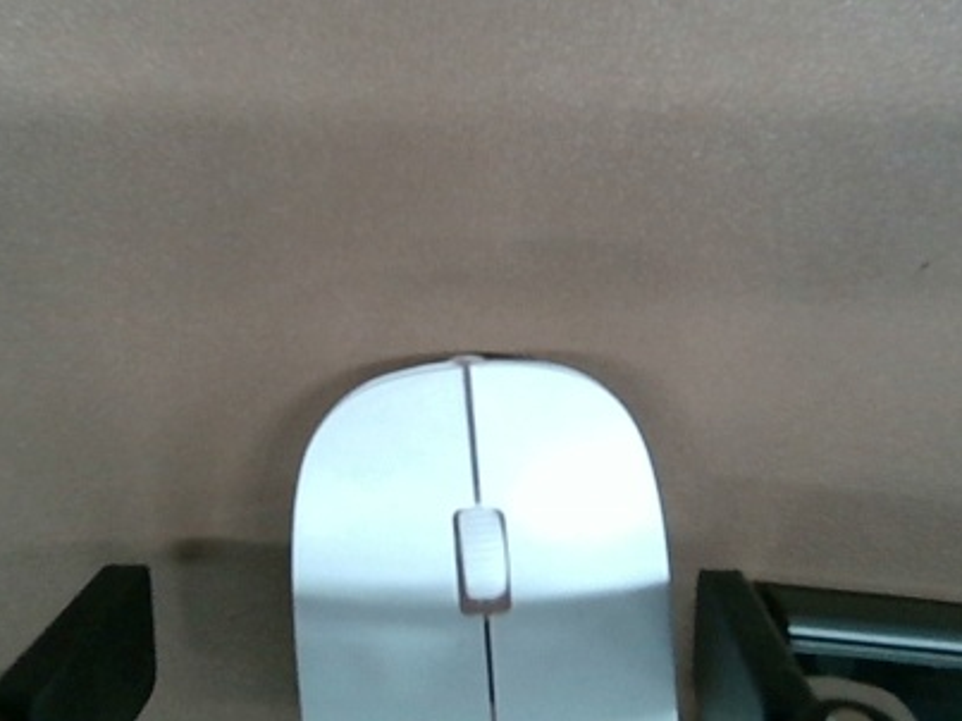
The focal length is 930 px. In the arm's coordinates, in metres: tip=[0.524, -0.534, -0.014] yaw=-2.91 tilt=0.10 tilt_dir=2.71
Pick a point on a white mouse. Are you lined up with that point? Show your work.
White mouse: pixel (481, 609)
Going straight down, the gripper lands at: (424, 625)
Offset right in the image ≈ 0.008 m
Offset up in the image ≈ 0.018 m
Image right, in the arm's axes = (cos(yaw), sin(yaw)) = (cos(-2.91), sin(-2.91)) = (-0.973, -0.230)
Image up, in the arm's axes = (-sin(yaw), cos(yaw)) = (0.230, -0.973)
Move = offset right * image right + offset up * image up = 0.008 * (-0.973, -0.230) + 0.018 * (0.230, -0.973) = (-0.004, -0.019) m
Goal = tip + move = (0.524, -0.534) + (-0.004, -0.019) = (0.520, -0.553) m
Length of the move = sqrt((-0.004)^2 + (-0.019)^2) = 0.019 m
Lined up (within 0.02 m)? 0.019 < 0.02, so yes
